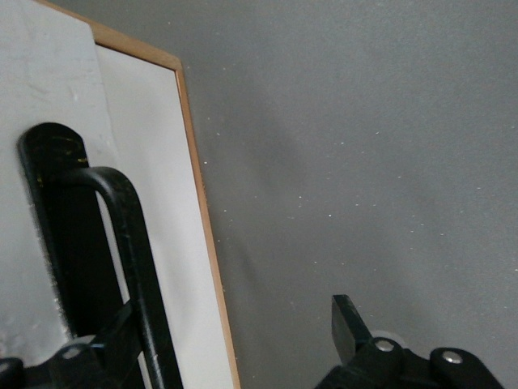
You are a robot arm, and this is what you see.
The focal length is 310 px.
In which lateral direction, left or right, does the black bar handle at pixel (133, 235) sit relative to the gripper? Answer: left
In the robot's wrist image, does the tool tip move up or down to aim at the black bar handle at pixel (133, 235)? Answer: up
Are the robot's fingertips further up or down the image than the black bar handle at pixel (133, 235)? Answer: down
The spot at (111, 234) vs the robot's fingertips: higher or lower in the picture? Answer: higher
